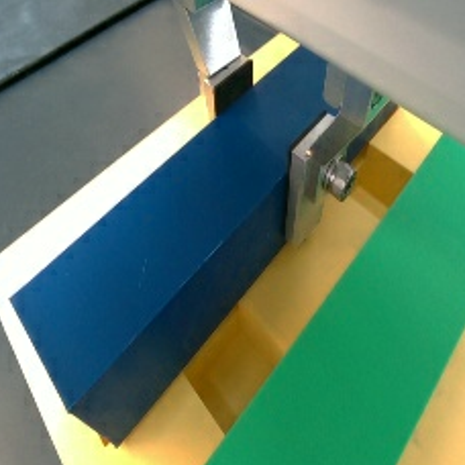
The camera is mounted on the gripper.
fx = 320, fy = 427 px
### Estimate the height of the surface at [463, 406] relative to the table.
Around 5.2 cm.

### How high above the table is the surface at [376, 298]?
Around 7.9 cm.

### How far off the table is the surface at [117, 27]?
Around 0.0 cm.

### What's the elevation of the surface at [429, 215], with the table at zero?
Around 7.8 cm.

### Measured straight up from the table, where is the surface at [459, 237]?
Around 7.9 cm.

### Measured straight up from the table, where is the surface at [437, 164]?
Around 7.8 cm.

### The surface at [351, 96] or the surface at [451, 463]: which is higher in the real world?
The surface at [351, 96].

